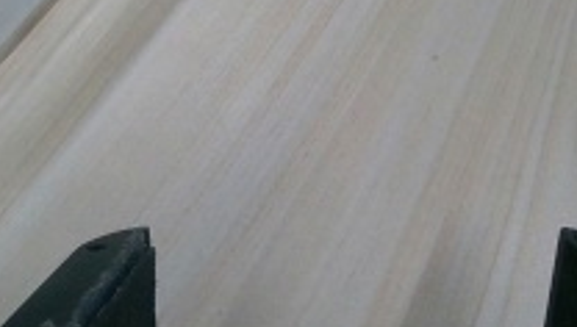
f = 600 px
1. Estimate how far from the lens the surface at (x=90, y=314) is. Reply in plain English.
The surface at (x=90, y=314) is at a depth of 71 millimeters.
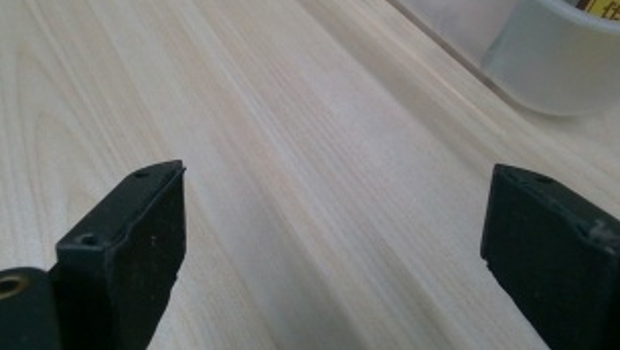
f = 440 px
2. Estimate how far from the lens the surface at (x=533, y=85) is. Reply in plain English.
The surface at (x=533, y=85) is at a depth of 142 millimeters.
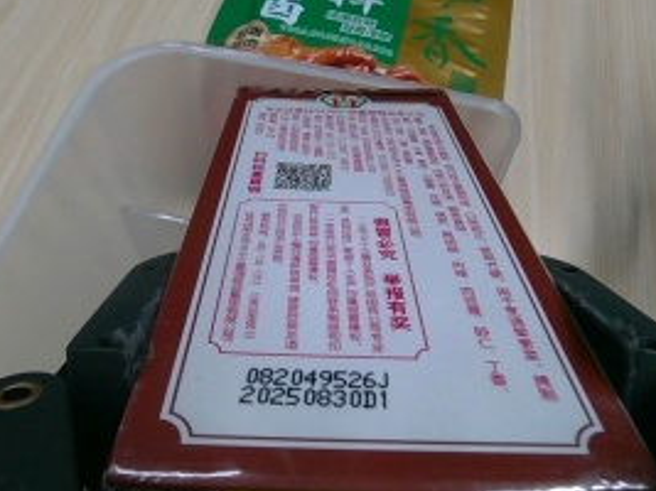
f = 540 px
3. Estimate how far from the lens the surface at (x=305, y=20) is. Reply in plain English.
The surface at (x=305, y=20) is at a depth of 285 millimeters.
